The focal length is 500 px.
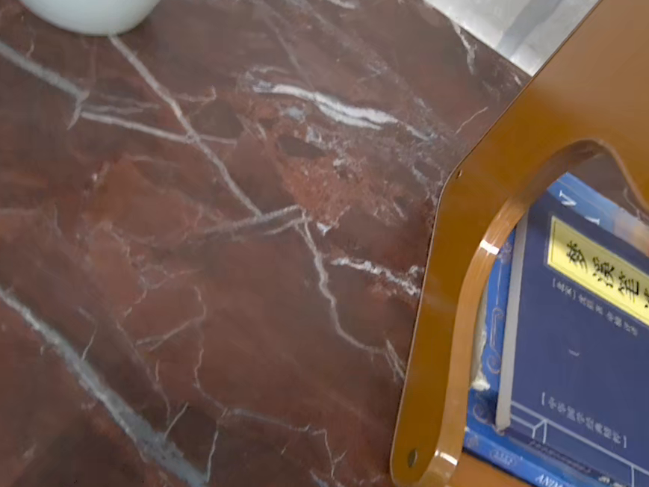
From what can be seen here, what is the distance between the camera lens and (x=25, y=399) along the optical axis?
7.10 inches

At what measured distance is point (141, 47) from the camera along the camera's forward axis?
0.930 ft

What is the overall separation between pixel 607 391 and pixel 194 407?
0.606ft

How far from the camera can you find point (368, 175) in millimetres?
305

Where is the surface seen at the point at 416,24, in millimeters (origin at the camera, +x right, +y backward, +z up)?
(79, -418, 170)

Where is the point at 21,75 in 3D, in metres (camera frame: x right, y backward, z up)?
(-0.137, -0.246, 0.072)

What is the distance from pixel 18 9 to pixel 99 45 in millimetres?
37

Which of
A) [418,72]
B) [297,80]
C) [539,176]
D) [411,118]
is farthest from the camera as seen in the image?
[418,72]

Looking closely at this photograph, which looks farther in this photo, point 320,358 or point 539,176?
point 320,358

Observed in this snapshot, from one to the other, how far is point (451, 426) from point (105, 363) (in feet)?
0.439

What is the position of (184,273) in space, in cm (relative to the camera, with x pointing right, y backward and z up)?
(-6.0, -22.7, -1.3)

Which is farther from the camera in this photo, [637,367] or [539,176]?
[637,367]

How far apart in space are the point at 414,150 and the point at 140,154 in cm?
17.2

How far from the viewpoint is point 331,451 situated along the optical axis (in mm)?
210

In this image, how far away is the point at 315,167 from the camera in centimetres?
29.1

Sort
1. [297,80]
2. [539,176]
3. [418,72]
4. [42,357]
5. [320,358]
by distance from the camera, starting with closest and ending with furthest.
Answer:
1. [42,357]
2. [539,176]
3. [320,358]
4. [297,80]
5. [418,72]

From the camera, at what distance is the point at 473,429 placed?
204 mm

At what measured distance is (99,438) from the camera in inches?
7.18

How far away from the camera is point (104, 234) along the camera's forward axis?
222 millimetres

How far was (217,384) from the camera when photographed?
0.207 m

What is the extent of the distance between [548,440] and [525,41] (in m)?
0.393

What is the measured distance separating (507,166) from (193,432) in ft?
0.589

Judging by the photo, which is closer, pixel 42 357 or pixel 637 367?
pixel 42 357
